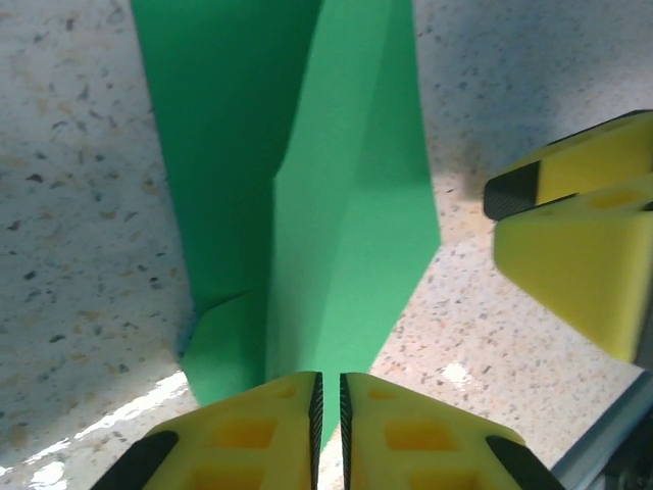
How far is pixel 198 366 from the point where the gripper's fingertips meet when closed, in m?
0.041

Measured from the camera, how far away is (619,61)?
0.750 ft

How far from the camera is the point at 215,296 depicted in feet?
0.366

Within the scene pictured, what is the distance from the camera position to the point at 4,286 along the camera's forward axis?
85mm

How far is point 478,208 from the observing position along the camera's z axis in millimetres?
172

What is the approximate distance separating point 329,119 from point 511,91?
10.0 cm

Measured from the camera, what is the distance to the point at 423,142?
149 millimetres

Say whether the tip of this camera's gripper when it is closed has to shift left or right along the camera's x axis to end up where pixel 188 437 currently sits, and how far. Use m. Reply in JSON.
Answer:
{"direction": "left", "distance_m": 0.023}

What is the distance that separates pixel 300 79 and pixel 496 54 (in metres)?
0.099

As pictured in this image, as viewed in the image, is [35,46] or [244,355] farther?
[244,355]

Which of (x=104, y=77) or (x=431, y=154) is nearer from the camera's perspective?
(x=104, y=77)

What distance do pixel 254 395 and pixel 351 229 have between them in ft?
0.236

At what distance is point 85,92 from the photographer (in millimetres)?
89

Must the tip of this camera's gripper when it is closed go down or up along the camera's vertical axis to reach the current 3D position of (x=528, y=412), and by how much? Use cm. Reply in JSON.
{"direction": "down", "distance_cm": 6.0}

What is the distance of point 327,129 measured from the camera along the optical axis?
12.5 centimetres

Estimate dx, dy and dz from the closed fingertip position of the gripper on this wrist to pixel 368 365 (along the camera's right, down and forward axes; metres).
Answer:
(0.015, 0.011, 0.055)

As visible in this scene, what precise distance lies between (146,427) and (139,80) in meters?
0.089

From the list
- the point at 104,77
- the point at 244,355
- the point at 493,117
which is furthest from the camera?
the point at 493,117

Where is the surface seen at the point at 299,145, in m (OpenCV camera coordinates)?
(-0.008, -0.030, 0.120)

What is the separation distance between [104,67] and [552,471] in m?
0.312

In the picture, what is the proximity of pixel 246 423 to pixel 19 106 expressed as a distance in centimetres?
8.0

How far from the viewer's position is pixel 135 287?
0.100m

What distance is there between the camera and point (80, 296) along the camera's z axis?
0.093 metres

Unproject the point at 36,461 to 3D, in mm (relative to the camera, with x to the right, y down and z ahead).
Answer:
(-68, 51, 93)

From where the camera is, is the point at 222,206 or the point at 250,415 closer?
the point at 250,415

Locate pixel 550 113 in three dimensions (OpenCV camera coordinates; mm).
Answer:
(111, -65, 195)

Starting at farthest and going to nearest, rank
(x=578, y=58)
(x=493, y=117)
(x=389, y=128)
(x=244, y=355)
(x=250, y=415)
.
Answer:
(x=578, y=58)
(x=493, y=117)
(x=389, y=128)
(x=244, y=355)
(x=250, y=415)
